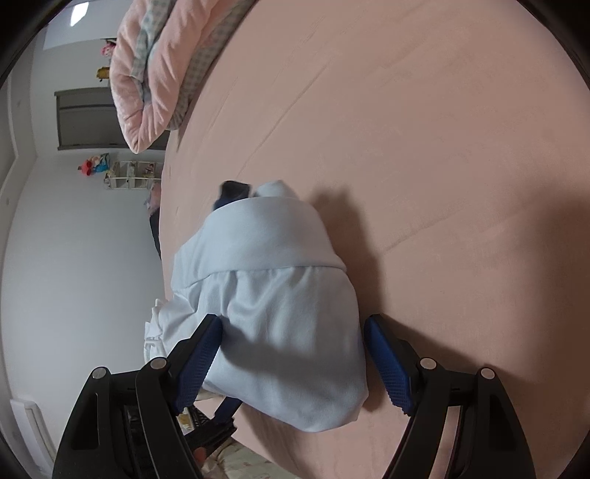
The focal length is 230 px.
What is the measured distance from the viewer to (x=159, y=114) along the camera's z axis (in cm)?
50.3

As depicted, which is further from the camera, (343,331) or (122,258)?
(122,258)

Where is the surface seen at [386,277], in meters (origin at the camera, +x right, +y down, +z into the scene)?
(0.048, 0.011, 0.113)

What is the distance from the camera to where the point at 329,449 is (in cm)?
14.4

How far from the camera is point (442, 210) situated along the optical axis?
0.087 meters

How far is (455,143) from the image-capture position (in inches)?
2.99

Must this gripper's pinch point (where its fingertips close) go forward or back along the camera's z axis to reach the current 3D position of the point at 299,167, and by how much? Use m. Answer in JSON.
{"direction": "forward", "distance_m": 0.037}

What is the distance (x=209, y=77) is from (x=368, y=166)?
2.020 feet

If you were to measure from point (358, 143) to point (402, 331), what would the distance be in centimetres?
11.0

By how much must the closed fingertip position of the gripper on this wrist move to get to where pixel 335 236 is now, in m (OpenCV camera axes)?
(0.024, -0.049, 0.012)

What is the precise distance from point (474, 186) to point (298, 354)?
0.109 m

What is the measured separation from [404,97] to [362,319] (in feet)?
0.432

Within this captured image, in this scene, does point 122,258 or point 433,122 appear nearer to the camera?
point 433,122

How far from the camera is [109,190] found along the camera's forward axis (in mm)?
1787

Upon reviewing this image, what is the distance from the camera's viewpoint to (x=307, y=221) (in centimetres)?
11.6

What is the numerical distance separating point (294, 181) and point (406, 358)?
5.74 inches

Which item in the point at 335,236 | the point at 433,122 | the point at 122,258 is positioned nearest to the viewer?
the point at 433,122

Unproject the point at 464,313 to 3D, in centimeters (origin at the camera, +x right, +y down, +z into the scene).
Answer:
(7.6, 2.6, 7.9)

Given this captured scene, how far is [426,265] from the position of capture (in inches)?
3.75

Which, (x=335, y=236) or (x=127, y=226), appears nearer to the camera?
(x=335, y=236)

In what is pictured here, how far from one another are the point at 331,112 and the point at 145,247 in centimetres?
228.0

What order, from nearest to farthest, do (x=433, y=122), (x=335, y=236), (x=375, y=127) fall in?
(x=433, y=122) < (x=375, y=127) < (x=335, y=236)

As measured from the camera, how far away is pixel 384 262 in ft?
0.375

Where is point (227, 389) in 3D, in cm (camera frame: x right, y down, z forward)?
(-3.7, 7.3, 10.4)

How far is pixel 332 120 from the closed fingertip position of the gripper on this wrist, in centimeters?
13.3

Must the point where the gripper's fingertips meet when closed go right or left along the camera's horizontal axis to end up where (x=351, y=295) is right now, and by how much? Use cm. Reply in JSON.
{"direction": "right", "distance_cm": 2.7}

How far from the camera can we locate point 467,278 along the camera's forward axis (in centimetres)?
7.8
